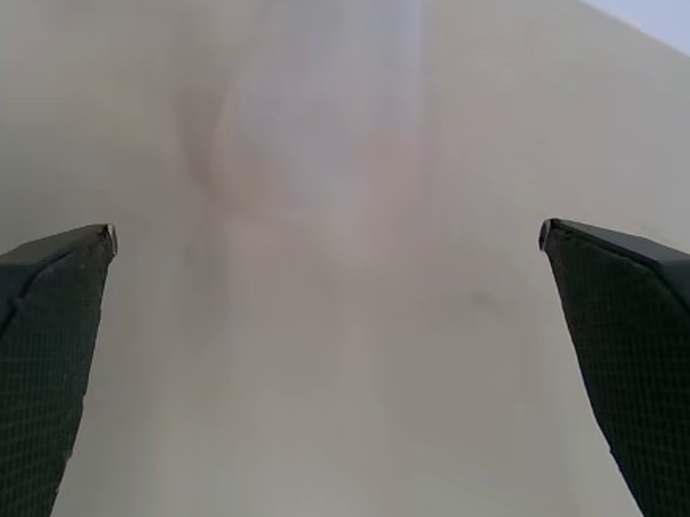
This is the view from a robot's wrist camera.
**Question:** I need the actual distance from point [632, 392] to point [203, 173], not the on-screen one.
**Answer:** Straight-line distance, point [632, 392] to point [203, 173]: 223 mm.

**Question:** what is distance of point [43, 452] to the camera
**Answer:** The scene depth at point [43, 452] is 72 mm.

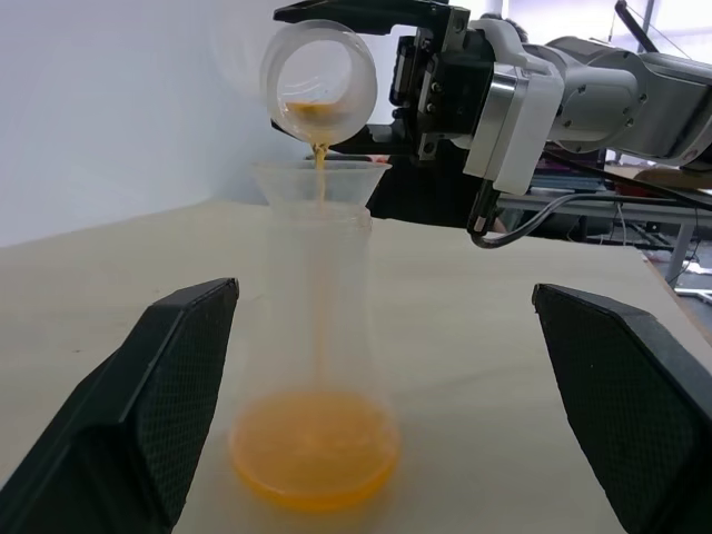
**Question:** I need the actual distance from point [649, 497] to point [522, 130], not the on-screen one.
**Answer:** Straight-line distance, point [649, 497] to point [522, 130]: 151 mm.

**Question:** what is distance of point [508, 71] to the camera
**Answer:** The scene depth at point [508, 71] is 181 mm.

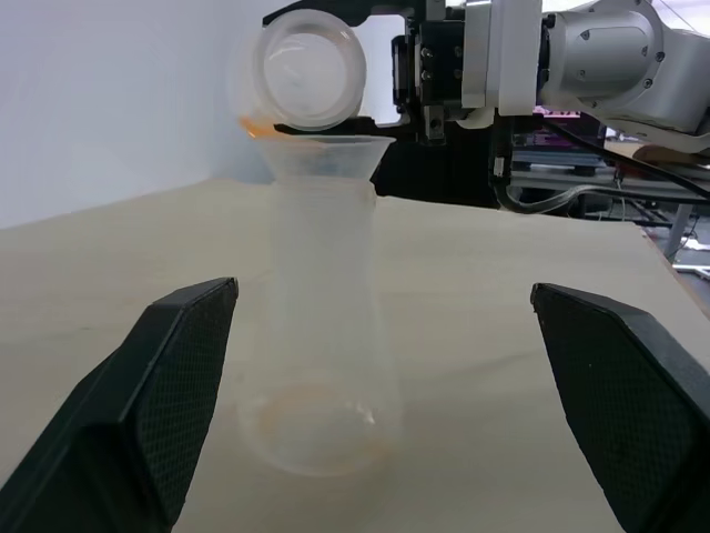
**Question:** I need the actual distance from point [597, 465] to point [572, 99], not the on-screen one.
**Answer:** Straight-line distance, point [597, 465] to point [572, 99]: 201 mm.

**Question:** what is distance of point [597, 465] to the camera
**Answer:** The scene depth at point [597, 465] is 75 mm.

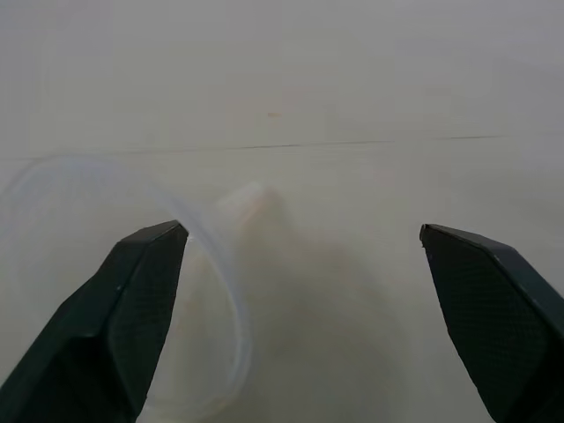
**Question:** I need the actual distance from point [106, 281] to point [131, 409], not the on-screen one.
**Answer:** Straight-line distance, point [106, 281] to point [131, 409]: 24 mm.

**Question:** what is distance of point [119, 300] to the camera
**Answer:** The scene depth at point [119, 300] is 59 mm.

